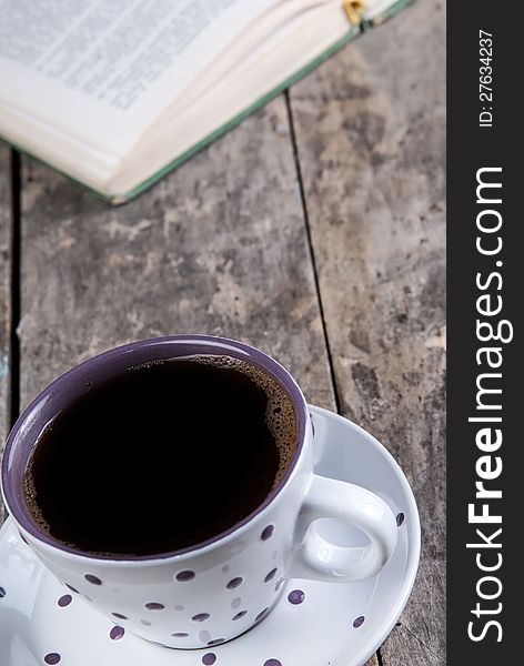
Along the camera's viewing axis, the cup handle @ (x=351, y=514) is 17 in out.
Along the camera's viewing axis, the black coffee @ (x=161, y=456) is 18 in out.
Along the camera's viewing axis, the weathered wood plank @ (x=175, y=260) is 23 in out.
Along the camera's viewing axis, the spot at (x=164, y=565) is 16 in out.
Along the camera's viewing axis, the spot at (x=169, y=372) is 18 in out.
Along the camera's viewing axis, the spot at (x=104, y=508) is 17 in out.
